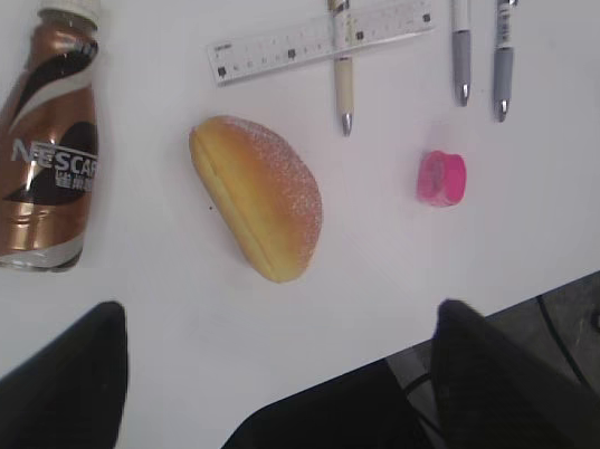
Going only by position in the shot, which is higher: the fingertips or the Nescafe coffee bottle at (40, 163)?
the Nescafe coffee bottle at (40, 163)
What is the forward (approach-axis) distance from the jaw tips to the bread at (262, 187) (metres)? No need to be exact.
0.20 m
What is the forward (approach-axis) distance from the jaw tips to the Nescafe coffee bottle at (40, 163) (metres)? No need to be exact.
0.18 m
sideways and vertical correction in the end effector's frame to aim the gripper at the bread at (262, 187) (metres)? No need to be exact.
0.01 m left, 0.04 m down
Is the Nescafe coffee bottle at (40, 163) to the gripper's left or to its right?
left
